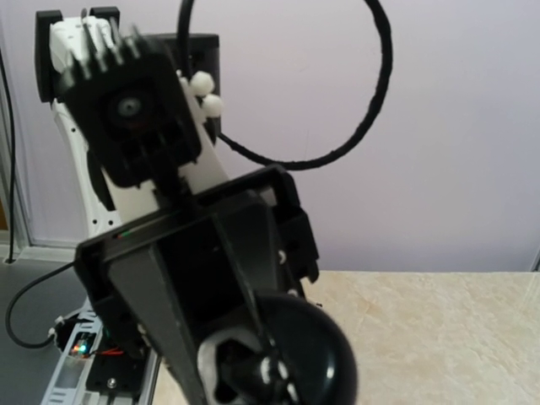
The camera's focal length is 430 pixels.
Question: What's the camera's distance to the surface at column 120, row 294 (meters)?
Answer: 0.147 m

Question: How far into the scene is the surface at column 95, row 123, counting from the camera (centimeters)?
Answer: 12.4 cm

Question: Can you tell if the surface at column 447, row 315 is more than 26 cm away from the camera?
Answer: yes

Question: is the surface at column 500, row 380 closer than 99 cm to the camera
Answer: yes

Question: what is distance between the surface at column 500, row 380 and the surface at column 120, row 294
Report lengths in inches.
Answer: 22.6 in

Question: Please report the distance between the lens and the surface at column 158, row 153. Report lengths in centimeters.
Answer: 13.8 cm

